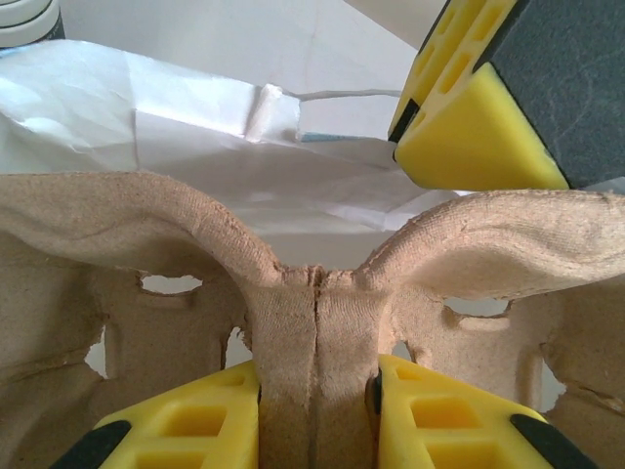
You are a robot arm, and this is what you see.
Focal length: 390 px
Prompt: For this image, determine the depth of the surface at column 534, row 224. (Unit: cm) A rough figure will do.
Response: approximately 8 centimetres

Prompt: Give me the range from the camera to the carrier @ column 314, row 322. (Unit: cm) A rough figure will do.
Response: approximately 7 centimetres

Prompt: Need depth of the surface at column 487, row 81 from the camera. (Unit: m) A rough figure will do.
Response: approximately 0.08 metres

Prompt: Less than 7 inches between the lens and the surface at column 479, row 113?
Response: yes

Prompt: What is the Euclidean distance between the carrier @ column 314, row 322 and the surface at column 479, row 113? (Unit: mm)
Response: approximately 55 millimetres

